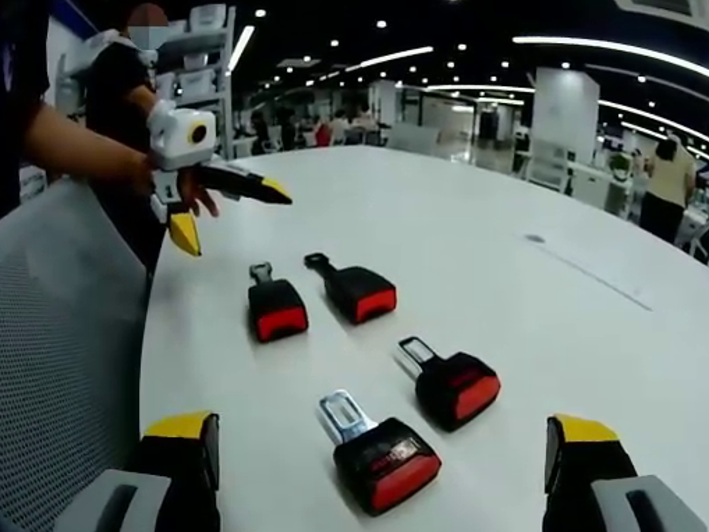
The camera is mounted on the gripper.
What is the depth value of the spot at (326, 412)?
Approximately 18.1 centimeters.
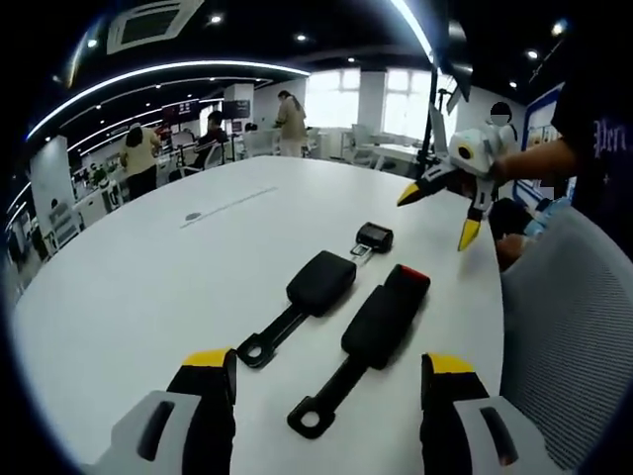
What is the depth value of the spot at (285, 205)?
Approximately 46.2 centimeters.
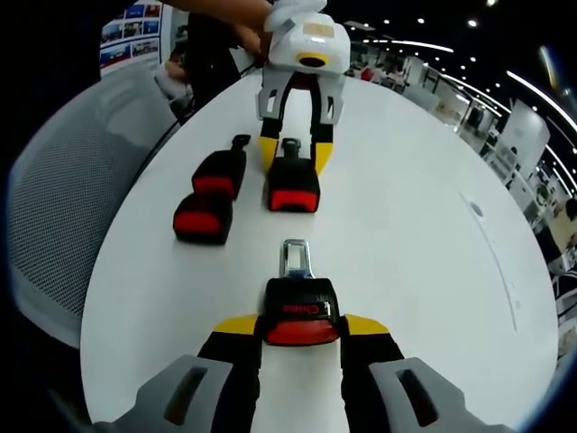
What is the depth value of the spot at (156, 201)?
Approximately 18.9 centimeters.
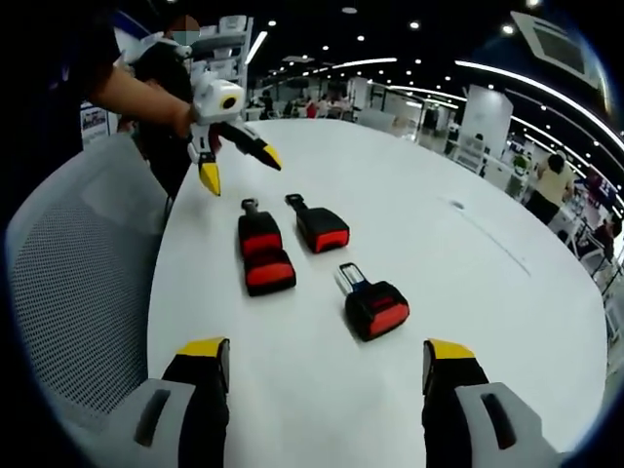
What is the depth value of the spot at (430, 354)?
Approximately 7.7 centimeters.
